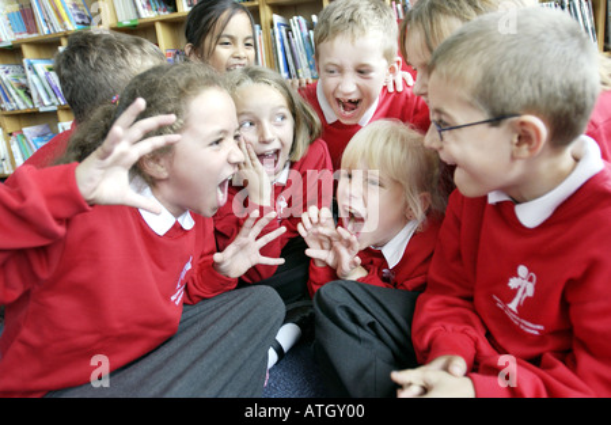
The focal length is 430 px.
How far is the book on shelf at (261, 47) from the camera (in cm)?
278.1
